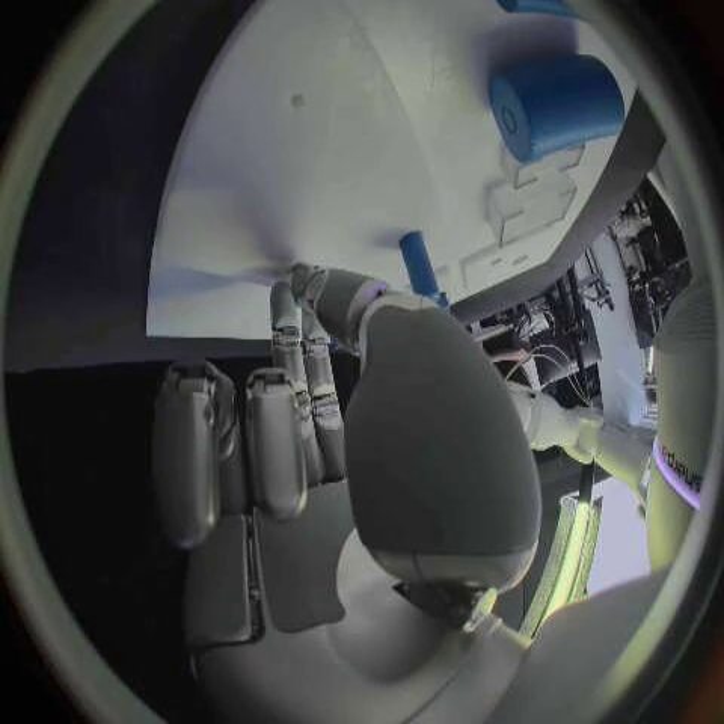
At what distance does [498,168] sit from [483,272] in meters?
0.158

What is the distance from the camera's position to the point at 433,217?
0.123 meters

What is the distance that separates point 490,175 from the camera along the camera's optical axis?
9.1cm

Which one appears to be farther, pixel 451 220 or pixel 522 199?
pixel 451 220

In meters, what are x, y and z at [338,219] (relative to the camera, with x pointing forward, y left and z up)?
(0.106, 0.011, 0.065)

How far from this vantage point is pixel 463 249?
0.172 meters

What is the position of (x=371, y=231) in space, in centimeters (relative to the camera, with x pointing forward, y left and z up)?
(12.3, -0.9, 6.7)

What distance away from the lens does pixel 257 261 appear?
4.42 inches

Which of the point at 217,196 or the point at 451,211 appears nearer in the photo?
the point at 217,196

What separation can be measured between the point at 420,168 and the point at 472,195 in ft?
0.168

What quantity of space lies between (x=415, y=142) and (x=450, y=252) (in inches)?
4.65

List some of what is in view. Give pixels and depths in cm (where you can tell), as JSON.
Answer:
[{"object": "large cylinder", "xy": [555, 104]}, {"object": "peg", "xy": [417, 267], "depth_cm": 11.4}]

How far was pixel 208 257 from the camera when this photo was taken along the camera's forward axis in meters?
0.091

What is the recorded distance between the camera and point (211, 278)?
0.107 meters

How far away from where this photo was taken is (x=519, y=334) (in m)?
1.200

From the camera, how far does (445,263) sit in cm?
18.9

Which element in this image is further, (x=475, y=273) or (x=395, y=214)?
(x=475, y=273)

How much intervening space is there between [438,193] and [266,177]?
96 mm
